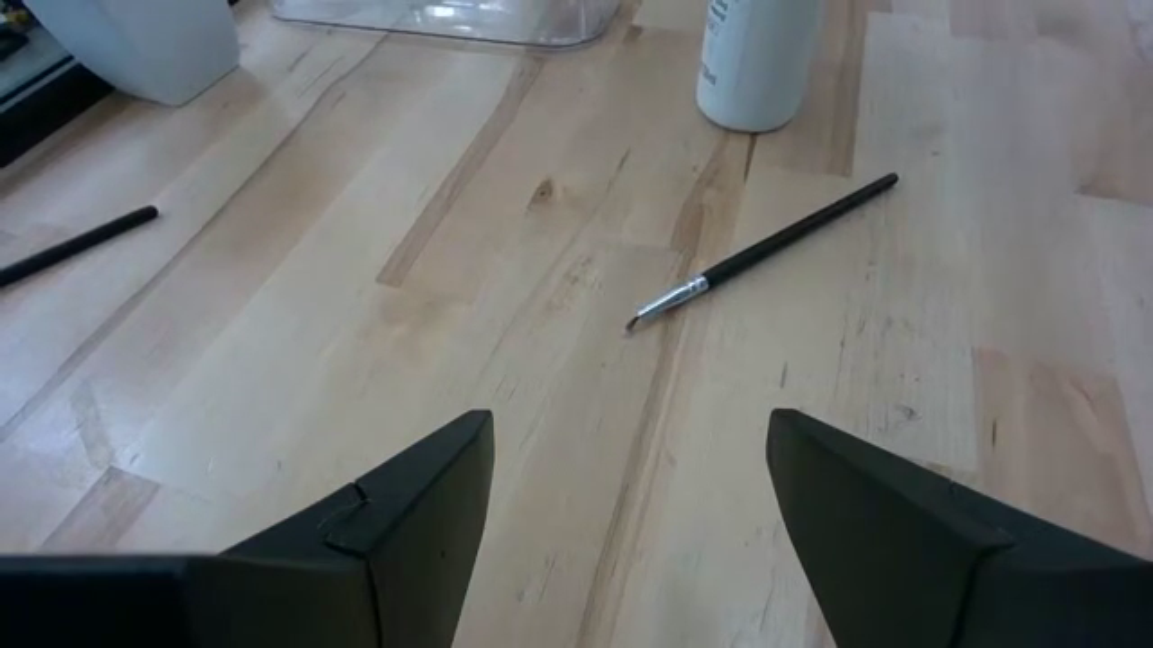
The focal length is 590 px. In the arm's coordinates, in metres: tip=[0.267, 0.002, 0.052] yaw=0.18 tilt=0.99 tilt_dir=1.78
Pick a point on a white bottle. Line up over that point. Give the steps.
White bottle: at (759, 47)
Going straight down, the gripper lands at: (630, 540)
Gap right in the image: about 0.062 m
Gap up in the image: about 0.185 m
Image right, in the arm's axes = (cos(yaw), sin(yaw)) = (cos(0.18), sin(0.18)) = (0.984, 0.179)
Image up, in the arm's axes = (-sin(yaw), cos(yaw)) = (-0.179, 0.984)
Move = gap right * image right + gap up * image up = 0.062 * (0.984, 0.179) + 0.185 * (-0.179, 0.984) = (0.028, 0.193) m
Target = tip + move = (0.267, 0.002) + (0.028, 0.193) = (0.295, 0.195) m
Length of the move = sqrt(0.028^2 + 0.193^2) = 0.195 m
Lined up before moving (within 0.02 m)? 0.195 >= 0.02, so no
